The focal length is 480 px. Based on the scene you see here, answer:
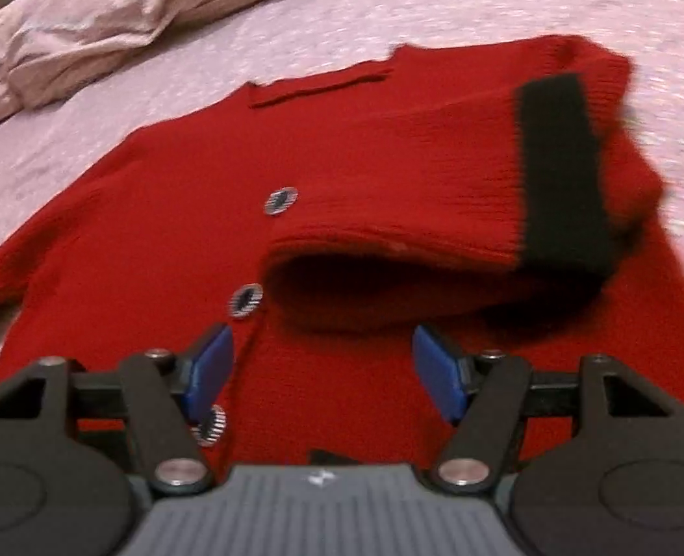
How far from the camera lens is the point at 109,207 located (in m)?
0.362

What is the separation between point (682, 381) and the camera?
15.7 centimetres

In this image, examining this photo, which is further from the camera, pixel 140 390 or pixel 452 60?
pixel 452 60

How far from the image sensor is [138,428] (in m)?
0.069

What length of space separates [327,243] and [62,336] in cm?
21.4

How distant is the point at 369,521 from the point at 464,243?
14.3 cm

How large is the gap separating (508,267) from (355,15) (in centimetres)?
40.1

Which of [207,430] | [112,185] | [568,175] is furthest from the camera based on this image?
[112,185]

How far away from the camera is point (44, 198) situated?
454 mm

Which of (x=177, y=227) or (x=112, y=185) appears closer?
(x=177, y=227)

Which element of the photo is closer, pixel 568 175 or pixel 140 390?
pixel 140 390

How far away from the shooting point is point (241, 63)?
483 mm

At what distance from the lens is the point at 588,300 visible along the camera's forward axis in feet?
0.631

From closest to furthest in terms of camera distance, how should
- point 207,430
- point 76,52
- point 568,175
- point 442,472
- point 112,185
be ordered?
point 442,472, point 568,175, point 207,430, point 112,185, point 76,52

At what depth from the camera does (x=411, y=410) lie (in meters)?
0.199

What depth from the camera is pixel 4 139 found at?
0.652 m

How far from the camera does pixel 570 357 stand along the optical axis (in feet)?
0.612

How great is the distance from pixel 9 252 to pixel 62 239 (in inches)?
1.97

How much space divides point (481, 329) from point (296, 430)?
93mm

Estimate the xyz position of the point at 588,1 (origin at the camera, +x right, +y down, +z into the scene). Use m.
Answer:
(0.231, -0.244, 0.349)

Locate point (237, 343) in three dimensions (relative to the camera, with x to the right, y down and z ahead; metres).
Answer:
(-0.053, 0.034, 0.244)

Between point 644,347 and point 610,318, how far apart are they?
0.021m

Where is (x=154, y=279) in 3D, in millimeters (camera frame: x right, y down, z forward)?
(-121, 3, 298)
